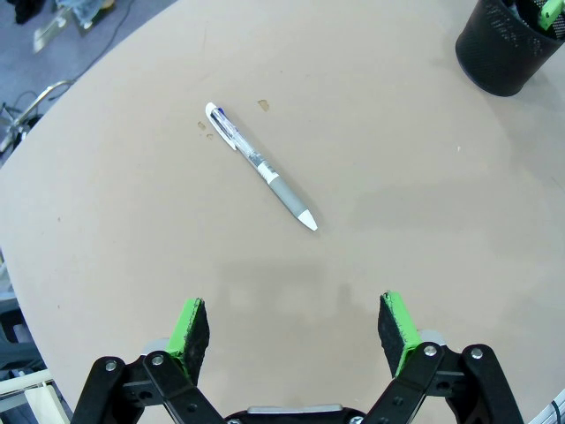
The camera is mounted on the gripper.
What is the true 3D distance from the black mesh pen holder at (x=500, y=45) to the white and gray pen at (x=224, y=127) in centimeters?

23.5

